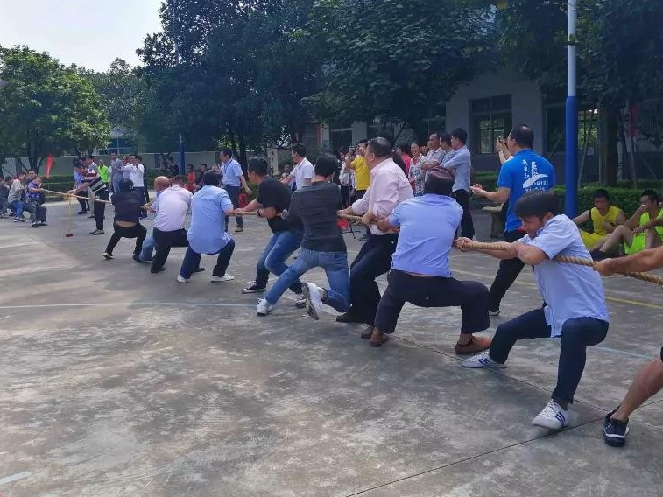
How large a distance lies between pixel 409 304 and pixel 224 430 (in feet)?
12.2

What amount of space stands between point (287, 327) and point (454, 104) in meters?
18.5

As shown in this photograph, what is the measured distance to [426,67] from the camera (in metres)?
16.3

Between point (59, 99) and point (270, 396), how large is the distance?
1385 inches

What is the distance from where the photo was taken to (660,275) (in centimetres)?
938

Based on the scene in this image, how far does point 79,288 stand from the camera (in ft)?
31.4

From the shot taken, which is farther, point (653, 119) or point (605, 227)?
point (653, 119)

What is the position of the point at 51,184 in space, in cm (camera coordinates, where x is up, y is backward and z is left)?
(362, -4049, 1574)

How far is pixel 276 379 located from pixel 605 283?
501 cm

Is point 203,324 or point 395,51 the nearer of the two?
point 203,324

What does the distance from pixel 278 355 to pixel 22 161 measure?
4370 cm

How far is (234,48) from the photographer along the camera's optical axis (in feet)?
80.4

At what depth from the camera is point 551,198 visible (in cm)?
454

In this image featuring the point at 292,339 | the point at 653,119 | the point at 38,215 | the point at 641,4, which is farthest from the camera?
the point at 38,215

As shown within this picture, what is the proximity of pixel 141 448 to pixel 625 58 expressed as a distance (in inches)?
357

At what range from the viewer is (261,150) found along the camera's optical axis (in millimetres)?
31053

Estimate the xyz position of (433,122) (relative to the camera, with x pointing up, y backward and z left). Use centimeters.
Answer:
(444, -2522, -359)

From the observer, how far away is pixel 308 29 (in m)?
21.8

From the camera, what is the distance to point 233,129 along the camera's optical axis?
27.2 m

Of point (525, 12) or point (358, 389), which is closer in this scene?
point (358, 389)

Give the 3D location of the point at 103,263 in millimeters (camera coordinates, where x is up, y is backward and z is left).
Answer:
(-244, -11696, 3682)

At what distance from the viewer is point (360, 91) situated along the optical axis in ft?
56.2

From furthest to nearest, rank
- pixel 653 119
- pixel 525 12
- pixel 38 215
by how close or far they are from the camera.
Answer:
pixel 38 215 > pixel 653 119 > pixel 525 12
